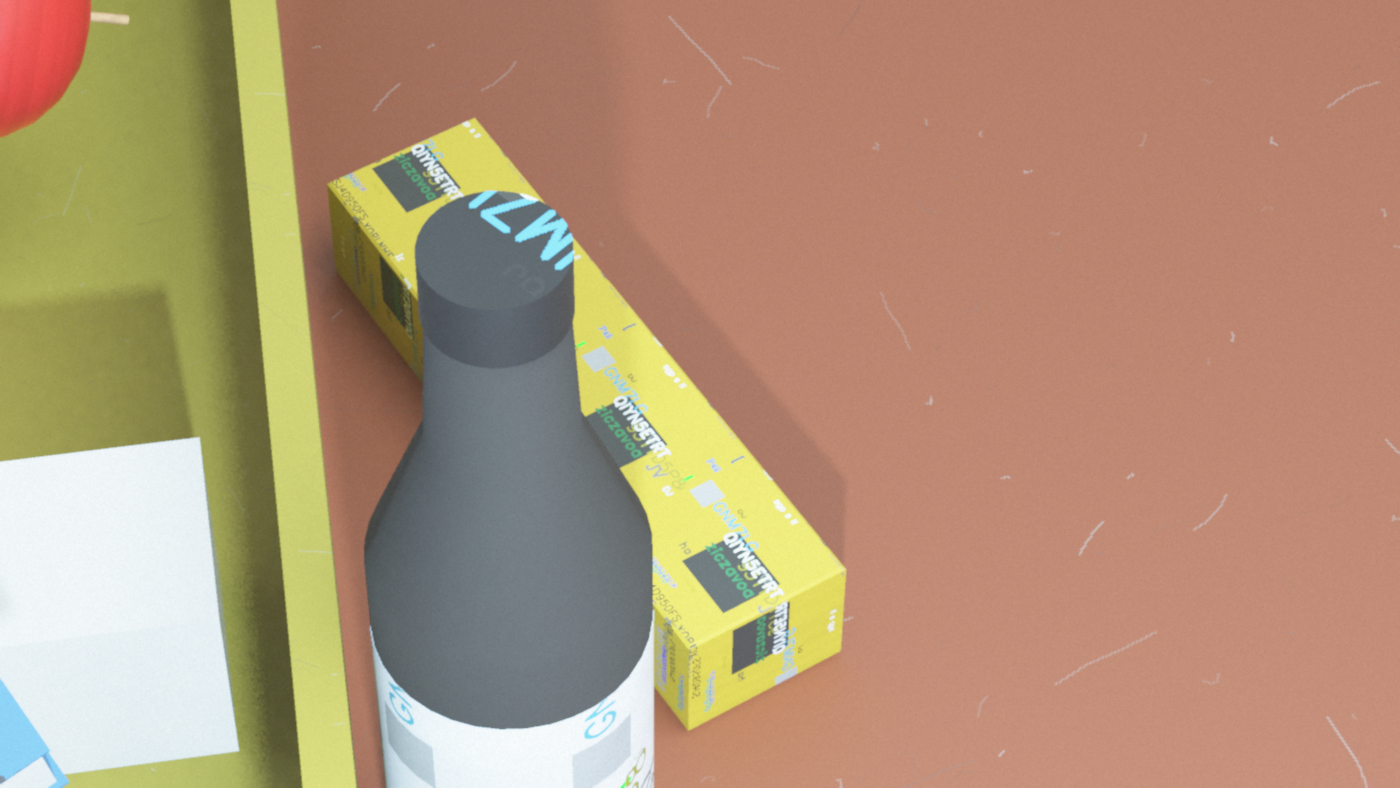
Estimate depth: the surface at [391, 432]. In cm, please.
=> The camera sees the surface at [391, 432] at a depth of 97.8 cm.
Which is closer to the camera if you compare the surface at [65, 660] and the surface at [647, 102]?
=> In the comparison between the surface at [65, 660] and the surface at [647, 102], the closer to the camera is the surface at [65, 660].
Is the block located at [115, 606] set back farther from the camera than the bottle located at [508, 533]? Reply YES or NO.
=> YES
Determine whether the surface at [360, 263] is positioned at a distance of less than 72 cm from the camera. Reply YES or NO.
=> NO
